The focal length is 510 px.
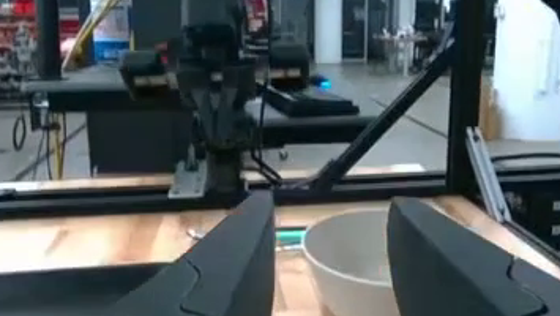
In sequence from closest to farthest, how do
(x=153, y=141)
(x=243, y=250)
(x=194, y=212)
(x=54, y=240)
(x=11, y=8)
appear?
1. (x=243, y=250)
2. (x=54, y=240)
3. (x=194, y=212)
4. (x=153, y=141)
5. (x=11, y=8)

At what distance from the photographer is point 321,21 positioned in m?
4.56

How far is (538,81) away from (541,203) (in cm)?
308.1

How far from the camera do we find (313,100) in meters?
1.03

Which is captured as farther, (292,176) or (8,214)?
(292,176)

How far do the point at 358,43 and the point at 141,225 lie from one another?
433.5 centimetres

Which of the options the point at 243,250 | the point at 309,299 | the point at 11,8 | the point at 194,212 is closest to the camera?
the point at 243,250

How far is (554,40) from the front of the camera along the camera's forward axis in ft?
11.00

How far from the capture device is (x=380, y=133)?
732mm

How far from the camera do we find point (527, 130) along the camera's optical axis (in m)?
3.57

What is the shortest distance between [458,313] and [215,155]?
66.0 centimetres

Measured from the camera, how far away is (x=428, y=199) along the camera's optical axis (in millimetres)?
744

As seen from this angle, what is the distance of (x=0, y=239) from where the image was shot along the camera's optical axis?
0.63m

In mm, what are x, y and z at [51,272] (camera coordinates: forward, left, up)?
(514, 226, -113)

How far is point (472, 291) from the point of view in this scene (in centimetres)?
6.8

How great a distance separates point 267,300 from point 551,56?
3.84m

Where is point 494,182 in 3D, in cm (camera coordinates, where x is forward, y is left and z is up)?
(69.1, -29.1, -3.3)

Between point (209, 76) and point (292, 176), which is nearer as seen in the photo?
point (209, 76)

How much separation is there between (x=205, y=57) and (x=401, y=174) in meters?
0.40

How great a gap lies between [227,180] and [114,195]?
6.28 inches

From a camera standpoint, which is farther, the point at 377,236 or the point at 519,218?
the point at 519,218

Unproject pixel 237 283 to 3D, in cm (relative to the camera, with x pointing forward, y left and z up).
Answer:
(6.9, 0.6, -1.6)

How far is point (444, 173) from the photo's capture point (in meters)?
0.79
